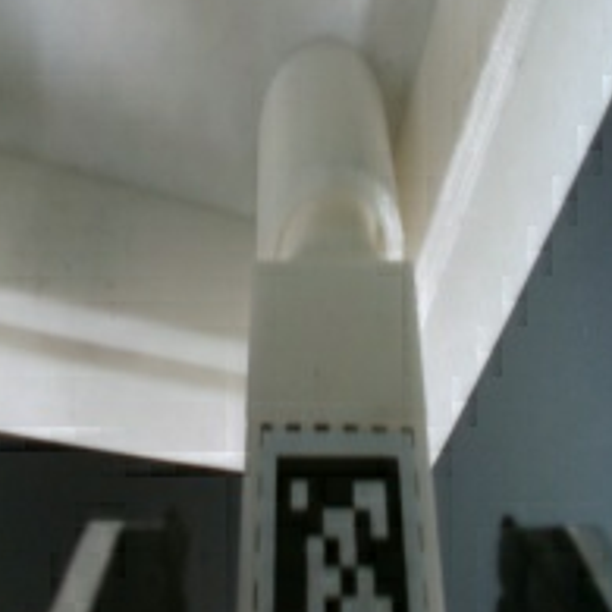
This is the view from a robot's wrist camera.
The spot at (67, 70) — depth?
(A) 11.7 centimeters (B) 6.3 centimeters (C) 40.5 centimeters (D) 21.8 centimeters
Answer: (A)
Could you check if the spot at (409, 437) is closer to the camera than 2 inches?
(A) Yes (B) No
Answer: (B)
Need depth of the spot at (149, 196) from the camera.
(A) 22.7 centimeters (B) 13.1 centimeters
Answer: (B)
